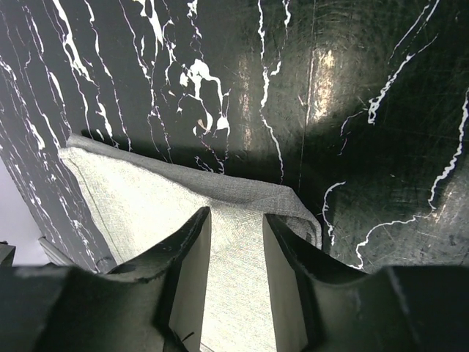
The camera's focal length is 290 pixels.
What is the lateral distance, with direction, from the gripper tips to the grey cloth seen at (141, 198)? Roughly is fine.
Should be 8 centimeters left.
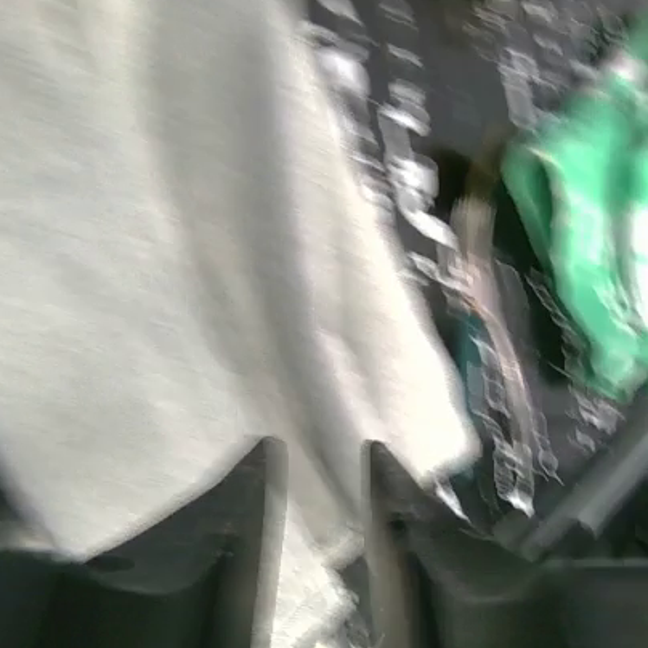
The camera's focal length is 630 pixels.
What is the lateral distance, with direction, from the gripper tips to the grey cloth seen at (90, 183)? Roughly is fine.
Should be 8 centimeters left.
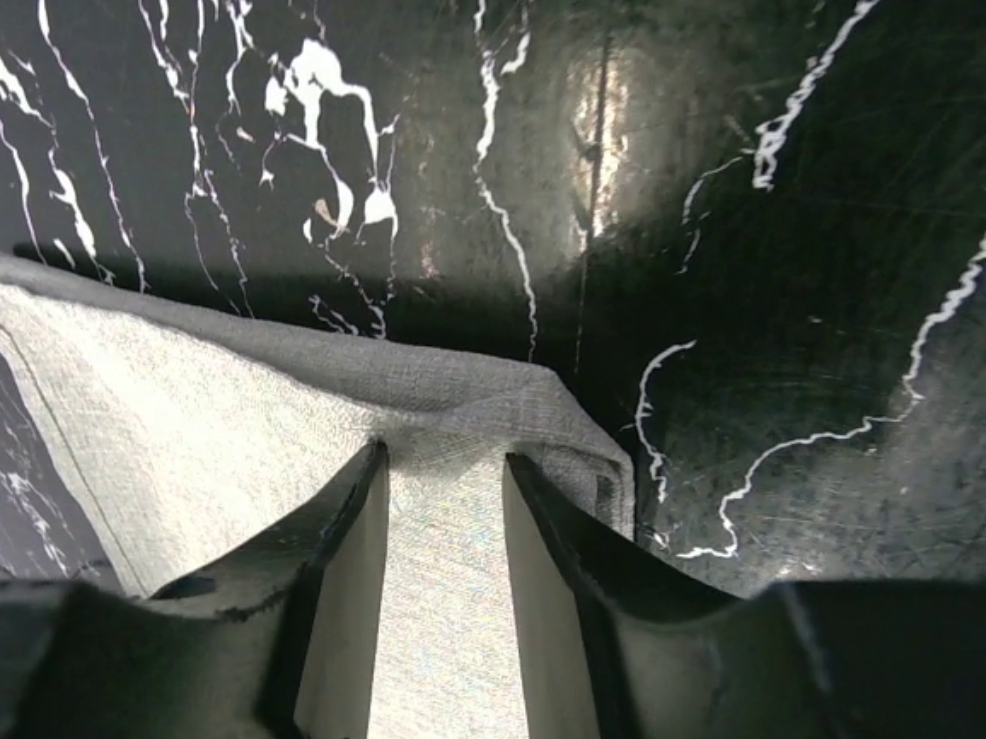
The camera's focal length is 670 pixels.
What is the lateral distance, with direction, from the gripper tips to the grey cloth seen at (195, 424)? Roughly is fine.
Should be 8 centimeters left.
